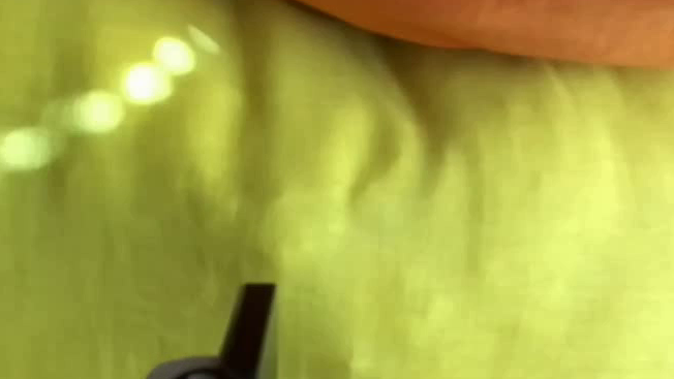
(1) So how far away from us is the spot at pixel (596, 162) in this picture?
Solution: 0.261 metres
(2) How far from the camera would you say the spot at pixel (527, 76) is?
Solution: 0.269 metres
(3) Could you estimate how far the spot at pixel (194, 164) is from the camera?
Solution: 0.241 metres
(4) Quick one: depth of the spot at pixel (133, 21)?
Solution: 0.245 metres
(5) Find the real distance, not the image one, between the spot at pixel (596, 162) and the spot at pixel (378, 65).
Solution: 0.083 metres
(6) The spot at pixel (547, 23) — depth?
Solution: 0.217 metres
